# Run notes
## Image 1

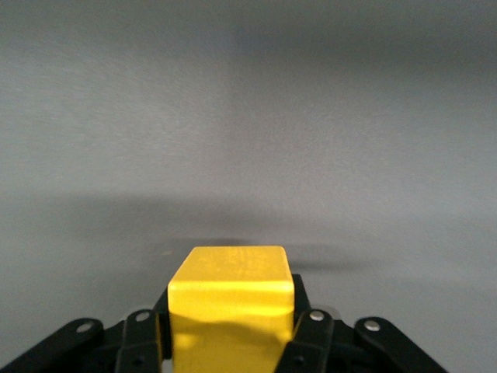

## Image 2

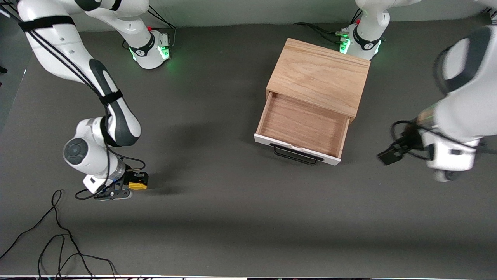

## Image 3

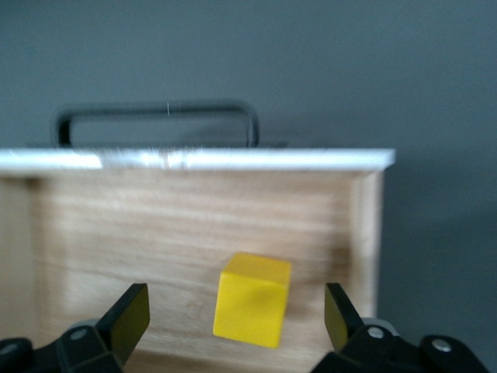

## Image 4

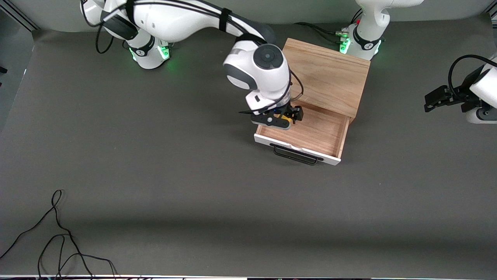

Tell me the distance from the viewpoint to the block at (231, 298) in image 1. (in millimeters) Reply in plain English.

110 millimeters.

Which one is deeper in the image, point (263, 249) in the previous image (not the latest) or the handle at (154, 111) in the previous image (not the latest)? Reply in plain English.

the handle at (154, 111) in the previous image (not the latest)

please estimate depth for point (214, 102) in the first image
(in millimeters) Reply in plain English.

Its depth is about 211 millimeters.

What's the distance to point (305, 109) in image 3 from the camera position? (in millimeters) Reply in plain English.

Maybe 340 millimeters.

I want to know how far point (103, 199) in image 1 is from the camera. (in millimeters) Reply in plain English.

Point (103, 199) in image 1 sits about 218 millimeters away.

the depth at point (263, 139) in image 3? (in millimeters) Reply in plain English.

Roughly 352 millimeters.

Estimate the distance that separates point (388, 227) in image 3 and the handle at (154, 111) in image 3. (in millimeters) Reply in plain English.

They're about 310 millimeters apart.

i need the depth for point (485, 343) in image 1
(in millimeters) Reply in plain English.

Roughly 222 millimeters.

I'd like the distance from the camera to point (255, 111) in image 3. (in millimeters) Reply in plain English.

I'd say 349 millimeters.

